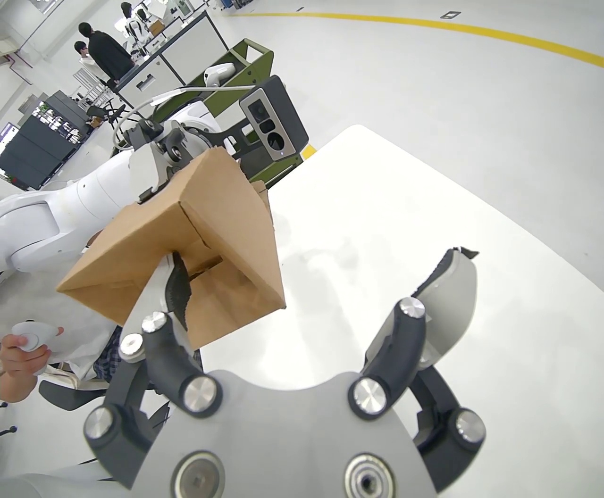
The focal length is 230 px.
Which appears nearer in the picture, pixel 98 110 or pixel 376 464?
pixel 376 464

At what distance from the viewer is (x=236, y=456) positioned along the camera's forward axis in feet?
0.158

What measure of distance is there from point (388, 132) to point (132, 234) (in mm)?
1424

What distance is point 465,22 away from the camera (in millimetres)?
1325

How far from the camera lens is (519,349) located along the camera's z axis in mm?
249

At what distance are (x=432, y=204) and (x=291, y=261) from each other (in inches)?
11.03

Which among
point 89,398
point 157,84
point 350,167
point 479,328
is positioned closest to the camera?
point 479,328

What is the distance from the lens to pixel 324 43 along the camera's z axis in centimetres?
191.9

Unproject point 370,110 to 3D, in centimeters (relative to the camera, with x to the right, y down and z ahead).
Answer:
(47.9, -79.8, 136.4)

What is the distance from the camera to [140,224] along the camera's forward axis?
10.0cm

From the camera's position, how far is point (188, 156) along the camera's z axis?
0.189 metres

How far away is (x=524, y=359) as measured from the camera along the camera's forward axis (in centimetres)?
24.2

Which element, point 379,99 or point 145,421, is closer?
point 145,421

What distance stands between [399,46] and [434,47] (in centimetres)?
24.7

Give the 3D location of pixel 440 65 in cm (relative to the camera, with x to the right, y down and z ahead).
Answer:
(90.1, -105.7, 127.0)

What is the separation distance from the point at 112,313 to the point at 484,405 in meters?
0.387

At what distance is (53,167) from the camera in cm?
302.1

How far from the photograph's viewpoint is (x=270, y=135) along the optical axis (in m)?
0.212

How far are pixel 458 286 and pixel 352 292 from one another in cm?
31.4

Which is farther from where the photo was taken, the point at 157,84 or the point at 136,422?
the point at 157,84

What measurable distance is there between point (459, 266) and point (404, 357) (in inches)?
1.62

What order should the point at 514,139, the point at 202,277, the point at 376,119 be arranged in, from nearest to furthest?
1. the point at 202,277
2. the point at 514,139
3. the point at 376,119

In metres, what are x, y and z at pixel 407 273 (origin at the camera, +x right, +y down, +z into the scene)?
(0.180, 0.055, 0.349)
